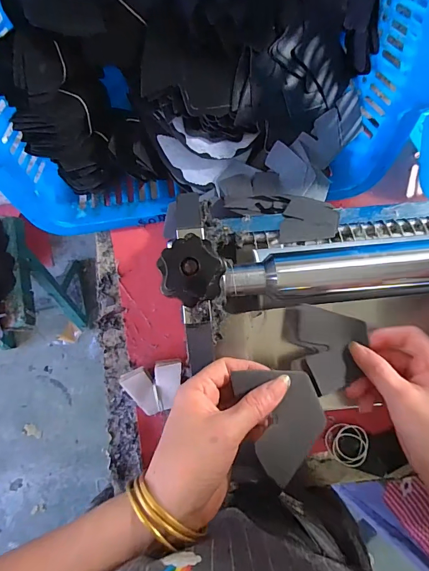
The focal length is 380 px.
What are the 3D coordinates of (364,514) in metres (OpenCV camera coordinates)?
(0.374, 0.571, 0.969)

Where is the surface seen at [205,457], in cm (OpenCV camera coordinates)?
(-0.6, 10.9, 24.2)

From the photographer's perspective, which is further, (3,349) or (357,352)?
(3,349)

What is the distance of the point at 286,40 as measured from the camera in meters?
0.456

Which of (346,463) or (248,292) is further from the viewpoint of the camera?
(346,463)

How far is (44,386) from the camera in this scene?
4.082 feet

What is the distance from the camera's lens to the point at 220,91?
1.476 ft

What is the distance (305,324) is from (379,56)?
371mm

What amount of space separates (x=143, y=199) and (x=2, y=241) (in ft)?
1.360

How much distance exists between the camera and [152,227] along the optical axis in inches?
21.96

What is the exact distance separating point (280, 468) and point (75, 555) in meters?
0.145

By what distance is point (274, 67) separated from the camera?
1.513 feet

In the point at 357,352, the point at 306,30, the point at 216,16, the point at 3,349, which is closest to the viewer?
the point at 357,352

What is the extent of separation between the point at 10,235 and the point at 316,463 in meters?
0.726

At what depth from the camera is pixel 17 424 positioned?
121.9cm

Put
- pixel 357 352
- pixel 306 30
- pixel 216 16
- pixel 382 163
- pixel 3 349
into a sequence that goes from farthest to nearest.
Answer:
1. pixel 3 349
2. pixel 382 163
3. pixel 306 30
4. pixel 216 16
5. pixel 357 352

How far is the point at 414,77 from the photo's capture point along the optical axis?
432mm

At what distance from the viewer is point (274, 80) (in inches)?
18.29

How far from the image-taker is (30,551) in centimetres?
26.0

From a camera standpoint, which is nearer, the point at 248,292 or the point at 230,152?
the point at 248,292

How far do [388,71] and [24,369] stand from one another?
4.182ft

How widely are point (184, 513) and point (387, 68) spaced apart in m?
0.525

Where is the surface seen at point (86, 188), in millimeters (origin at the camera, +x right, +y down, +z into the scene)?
(-181, -138, 525)
